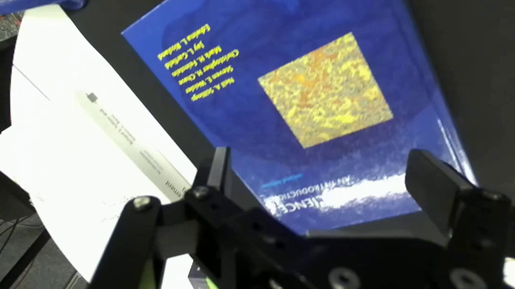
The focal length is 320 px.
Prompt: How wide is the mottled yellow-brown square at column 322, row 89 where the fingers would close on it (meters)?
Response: 0.073 m

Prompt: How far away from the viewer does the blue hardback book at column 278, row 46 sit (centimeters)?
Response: 22.3 cm

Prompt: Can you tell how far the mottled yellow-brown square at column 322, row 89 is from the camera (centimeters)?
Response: 23.5 cm

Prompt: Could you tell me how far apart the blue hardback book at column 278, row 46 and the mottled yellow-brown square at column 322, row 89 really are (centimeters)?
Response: 4.6 cm

